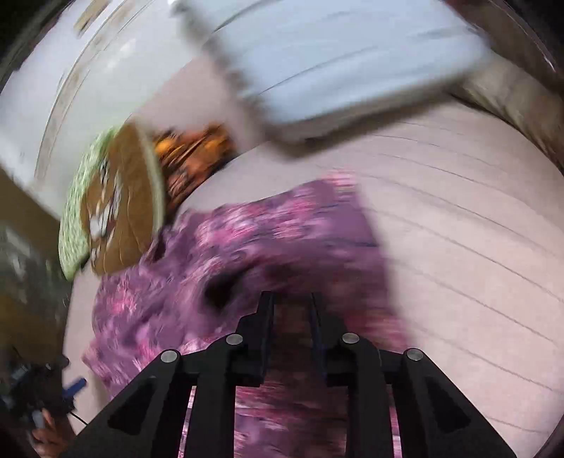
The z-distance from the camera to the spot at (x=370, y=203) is 17.0 centimetres.
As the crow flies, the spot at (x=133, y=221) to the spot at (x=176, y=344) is 23.4 centimetres.
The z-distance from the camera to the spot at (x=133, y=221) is 28.8 centimetres.
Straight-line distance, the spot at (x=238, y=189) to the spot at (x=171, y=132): 19.5 centimetres.
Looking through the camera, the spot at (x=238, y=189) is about 27.3 centimetres away.
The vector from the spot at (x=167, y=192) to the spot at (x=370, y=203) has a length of 30.5 centimetres.
